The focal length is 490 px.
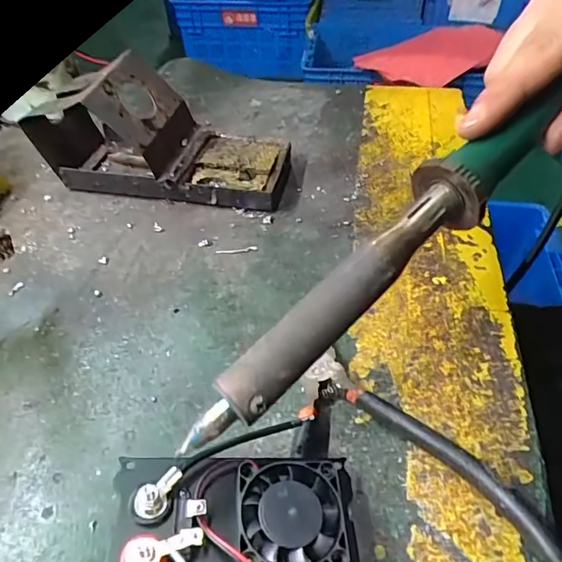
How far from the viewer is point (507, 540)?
7.71 inches

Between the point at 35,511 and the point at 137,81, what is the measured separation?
0.885ft

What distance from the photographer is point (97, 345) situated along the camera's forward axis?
272 millimetres

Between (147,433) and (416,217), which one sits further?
(147,433)

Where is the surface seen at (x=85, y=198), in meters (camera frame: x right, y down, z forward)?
(-0.145, -0.061, 0.364)

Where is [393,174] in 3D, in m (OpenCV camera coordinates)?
(0.087, -0.082, 0.375)

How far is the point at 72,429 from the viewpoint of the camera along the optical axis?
9.25 inches

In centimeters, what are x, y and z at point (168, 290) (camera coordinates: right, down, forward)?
(-6.8, 0.6, 29.6)

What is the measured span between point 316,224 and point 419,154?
119mm

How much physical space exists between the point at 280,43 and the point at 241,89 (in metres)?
1.58

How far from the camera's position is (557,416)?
39.2cm

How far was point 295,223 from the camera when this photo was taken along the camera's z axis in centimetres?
33.8

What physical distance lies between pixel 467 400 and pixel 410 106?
30.2cm

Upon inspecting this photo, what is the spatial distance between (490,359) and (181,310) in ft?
0.56

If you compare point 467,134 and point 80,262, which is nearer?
point 467,134

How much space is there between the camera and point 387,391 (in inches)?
9.72

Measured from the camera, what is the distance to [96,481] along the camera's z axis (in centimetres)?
21.7

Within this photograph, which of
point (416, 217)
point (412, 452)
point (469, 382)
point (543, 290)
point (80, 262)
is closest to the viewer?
point (416, 217)

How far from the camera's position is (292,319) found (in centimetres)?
17.5

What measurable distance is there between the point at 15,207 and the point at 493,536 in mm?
359

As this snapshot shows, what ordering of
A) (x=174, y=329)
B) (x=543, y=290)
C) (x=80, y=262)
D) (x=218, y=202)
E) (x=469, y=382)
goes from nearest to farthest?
(x=469, y=382) < (x=174, y=329) < (x=80, y=262) < (x=218, y=202) < (x=543, y=290)

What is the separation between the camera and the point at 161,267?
1.030 ft

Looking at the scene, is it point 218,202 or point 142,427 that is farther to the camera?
point 218,202
